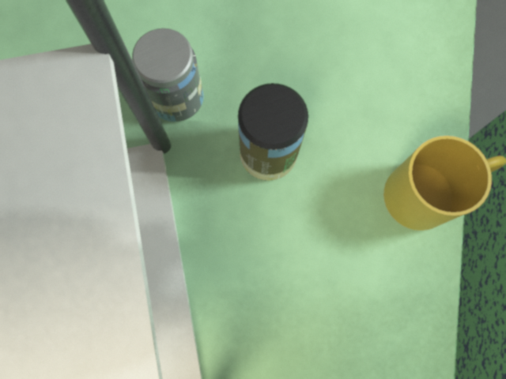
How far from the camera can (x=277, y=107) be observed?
46.7 centimetres

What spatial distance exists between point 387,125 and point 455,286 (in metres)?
0.197

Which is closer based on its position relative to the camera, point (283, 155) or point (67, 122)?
point (67, 122)

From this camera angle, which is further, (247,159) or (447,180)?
(447,180)

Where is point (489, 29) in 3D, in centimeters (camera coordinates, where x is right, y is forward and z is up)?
(69.5, 148.1, 47.0)

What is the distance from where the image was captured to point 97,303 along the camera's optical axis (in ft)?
1.034

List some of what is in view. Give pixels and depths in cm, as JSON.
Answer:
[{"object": "jar", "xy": [169, 73], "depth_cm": 49.1}]

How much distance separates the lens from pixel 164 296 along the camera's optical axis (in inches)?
21.01

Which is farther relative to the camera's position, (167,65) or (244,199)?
(244,199)

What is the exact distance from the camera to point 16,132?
1.118 feet

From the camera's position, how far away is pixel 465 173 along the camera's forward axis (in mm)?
528

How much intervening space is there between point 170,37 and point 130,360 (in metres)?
0.320

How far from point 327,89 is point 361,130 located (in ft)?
0.211

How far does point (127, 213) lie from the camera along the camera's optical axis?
32.9cm

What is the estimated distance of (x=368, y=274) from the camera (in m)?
0.553

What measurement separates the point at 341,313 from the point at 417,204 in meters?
0.144

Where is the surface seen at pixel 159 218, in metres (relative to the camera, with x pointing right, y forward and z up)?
(-0.103, 0.553, -0.032)

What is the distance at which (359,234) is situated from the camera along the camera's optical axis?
22.17 inches
